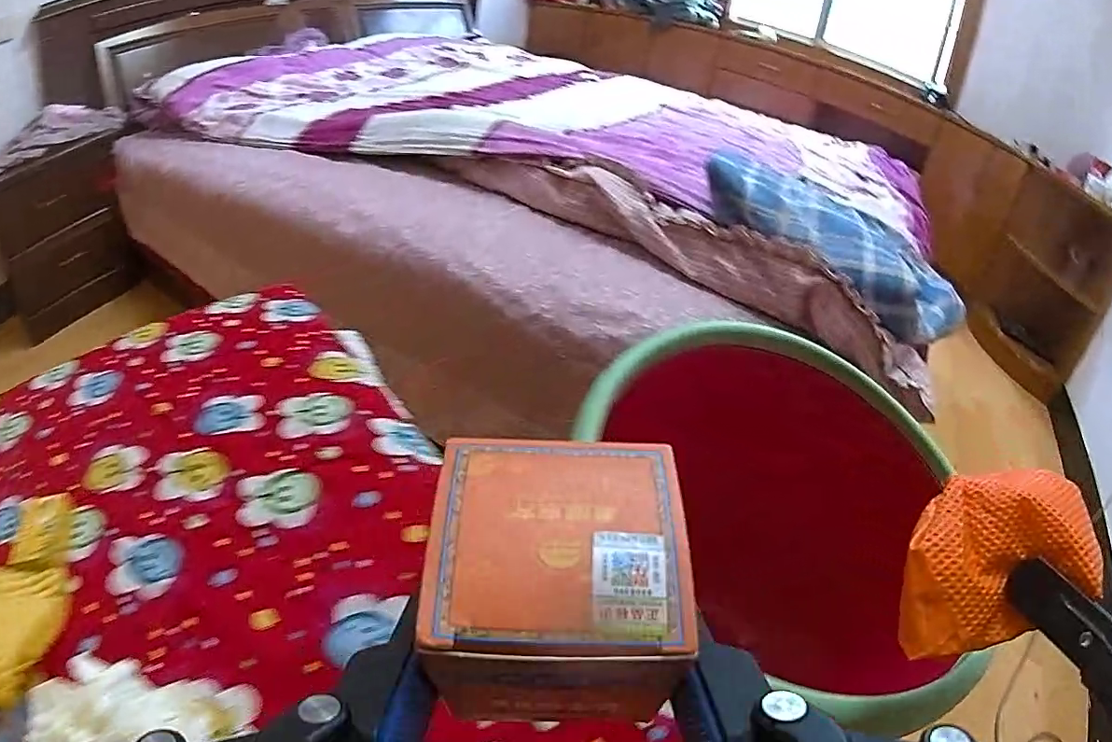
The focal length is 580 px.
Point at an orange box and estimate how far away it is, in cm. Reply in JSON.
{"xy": [558, 595], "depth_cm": 8.8}
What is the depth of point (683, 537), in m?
0.10
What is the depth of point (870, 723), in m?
0.17
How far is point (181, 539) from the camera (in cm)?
21.6
